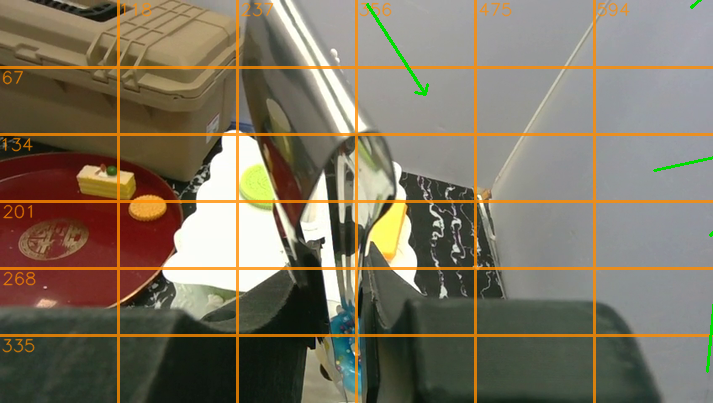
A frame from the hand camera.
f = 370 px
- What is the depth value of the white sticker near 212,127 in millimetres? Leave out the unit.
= 607
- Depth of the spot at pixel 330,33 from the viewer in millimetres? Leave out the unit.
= 641
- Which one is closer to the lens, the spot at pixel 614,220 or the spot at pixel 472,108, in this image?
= spot at pixel 614,220
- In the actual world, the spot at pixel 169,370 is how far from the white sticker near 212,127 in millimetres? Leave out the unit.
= 631
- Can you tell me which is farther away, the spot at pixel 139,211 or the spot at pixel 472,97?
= spot at pixel 472,97
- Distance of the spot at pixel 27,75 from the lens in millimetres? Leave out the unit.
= 478
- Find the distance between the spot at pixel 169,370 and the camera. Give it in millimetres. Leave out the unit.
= 35
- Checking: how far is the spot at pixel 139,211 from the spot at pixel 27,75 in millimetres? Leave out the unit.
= 226
